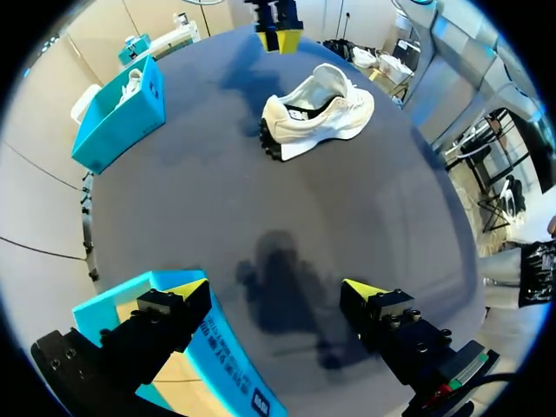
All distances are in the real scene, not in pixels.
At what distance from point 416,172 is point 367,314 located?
16.65 inches

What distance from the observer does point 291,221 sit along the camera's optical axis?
31.8 centimetres

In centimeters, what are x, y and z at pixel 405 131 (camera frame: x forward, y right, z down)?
(36.9, 34.7, -21.9)

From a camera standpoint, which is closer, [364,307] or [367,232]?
[364,307]

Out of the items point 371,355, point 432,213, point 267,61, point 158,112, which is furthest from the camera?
point 267,61

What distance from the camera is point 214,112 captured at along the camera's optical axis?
397mm

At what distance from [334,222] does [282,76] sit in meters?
0.44

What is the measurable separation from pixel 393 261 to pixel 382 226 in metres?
0.07

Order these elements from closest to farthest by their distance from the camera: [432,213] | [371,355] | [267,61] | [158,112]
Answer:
1. [371,355]
2. [432,213]
3. [158,112]
4. [267,61]

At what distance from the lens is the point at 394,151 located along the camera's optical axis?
352 millimetres

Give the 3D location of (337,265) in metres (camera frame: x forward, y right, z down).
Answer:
(0.295, 0.105, 0.090)

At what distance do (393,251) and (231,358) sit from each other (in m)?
0.34

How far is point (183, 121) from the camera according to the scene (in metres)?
0.40

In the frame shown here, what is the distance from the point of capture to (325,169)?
0.34m

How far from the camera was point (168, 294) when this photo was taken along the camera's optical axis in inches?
2.63

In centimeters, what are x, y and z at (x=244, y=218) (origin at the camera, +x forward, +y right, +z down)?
(32.2, -5.6, 1.0)

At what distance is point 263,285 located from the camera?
0.29 m

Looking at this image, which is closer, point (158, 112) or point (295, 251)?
point (295, 251)

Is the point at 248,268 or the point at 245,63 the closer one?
the point at 248,268

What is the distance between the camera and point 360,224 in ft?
1.02

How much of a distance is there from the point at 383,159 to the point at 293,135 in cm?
21.6

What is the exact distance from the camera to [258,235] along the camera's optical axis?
313mm

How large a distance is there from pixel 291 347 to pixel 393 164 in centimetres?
42.7
